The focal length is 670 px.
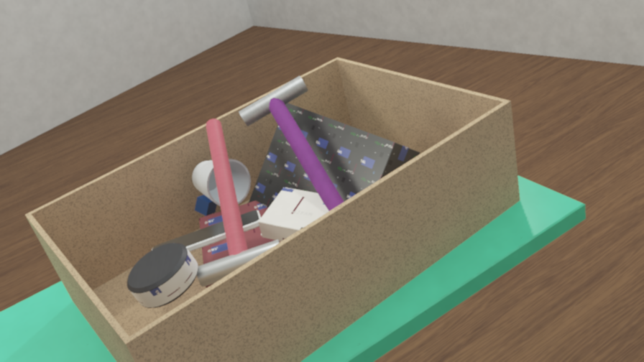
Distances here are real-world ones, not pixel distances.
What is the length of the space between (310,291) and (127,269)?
41.9 centimetres

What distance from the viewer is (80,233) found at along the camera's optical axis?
1.033 metres

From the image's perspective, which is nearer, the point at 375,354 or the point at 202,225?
the point at 375,354

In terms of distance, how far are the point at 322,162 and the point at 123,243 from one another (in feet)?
1.181

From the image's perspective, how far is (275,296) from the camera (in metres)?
0.783

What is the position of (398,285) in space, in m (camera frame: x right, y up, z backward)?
(0.104, -0.142, -0.910)

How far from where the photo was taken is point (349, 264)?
0.841 metres

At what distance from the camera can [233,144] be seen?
1.152 metres

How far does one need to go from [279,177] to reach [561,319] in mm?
1284

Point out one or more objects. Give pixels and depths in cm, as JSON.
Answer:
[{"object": "block", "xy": [205, 205], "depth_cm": 107.7}, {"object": "hammer", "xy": [228, 214], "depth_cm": 90.3}, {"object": "can", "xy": [162, 275], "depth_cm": 79.6}]

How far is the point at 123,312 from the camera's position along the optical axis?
1005mm

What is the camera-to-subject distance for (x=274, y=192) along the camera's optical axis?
105.4cm

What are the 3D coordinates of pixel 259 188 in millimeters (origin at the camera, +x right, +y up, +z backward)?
(-101, -12, -1086)

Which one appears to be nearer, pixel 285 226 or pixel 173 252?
pixel 173 252

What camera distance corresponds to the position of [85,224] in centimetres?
103.5

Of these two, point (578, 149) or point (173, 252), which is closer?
point (173, 252)

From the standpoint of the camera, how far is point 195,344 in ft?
2.408

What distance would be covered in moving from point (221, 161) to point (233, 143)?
16.7cm
